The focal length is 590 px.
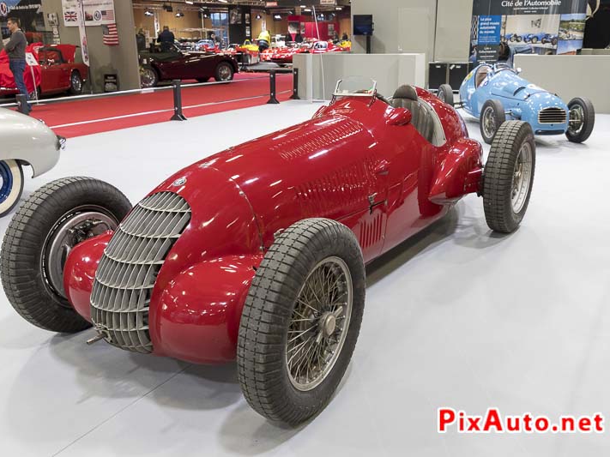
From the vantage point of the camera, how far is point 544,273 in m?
4.11

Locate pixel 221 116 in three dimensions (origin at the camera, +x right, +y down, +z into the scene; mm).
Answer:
(-1716, -2317, 12103)

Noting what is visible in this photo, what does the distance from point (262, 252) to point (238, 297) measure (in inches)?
18.1

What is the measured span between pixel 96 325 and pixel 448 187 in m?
2.71

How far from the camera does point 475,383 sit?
2.84m

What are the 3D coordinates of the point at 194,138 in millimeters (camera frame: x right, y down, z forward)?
(-1779, -1448, 9439)

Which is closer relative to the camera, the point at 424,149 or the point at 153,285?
the point at 153,285

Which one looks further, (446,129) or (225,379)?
(446,129)

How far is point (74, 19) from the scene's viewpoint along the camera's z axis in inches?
691

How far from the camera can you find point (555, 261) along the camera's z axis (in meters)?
4.30

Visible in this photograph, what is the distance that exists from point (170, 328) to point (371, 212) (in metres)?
1.56

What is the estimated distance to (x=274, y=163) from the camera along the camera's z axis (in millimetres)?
3161

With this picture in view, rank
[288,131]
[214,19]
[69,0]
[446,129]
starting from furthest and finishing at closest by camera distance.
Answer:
1. [214,19]
2. [69,0]
3. [446,129]
4. [288,131]

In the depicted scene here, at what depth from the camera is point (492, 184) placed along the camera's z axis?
4.49 m

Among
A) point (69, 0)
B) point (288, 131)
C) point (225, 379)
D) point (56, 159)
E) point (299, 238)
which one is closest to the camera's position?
point (299, 238)

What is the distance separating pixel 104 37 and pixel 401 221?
1559 centimetres

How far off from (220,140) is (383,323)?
20.9 feet

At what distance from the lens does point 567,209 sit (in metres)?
5.54

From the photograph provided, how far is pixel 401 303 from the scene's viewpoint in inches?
145

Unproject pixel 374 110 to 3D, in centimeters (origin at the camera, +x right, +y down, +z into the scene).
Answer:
(48, -82, 404)

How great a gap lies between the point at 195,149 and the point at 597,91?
844 centimetres

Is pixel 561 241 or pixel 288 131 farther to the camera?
pixel 561 241

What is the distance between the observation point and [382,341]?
3.23 meters
